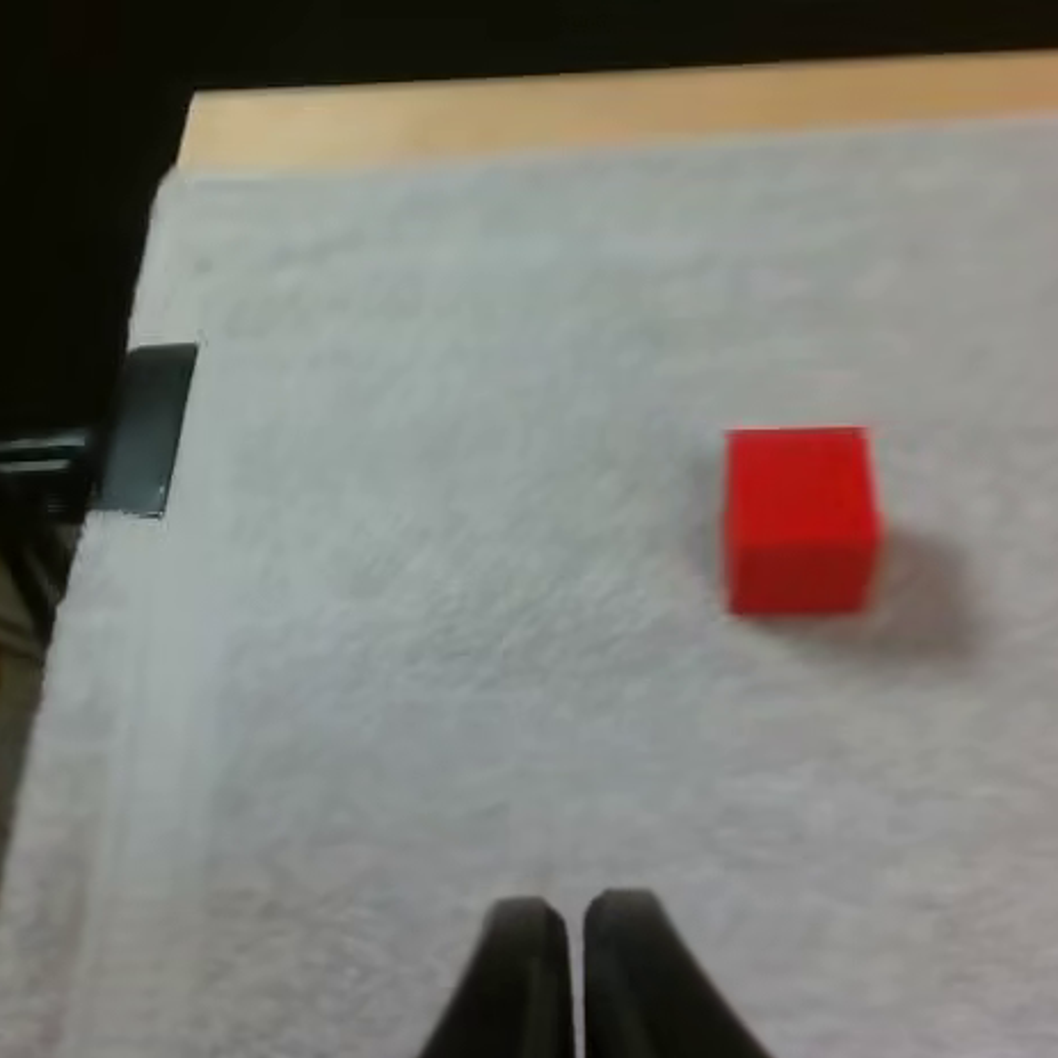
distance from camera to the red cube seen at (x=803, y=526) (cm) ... 36
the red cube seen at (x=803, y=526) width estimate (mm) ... 39
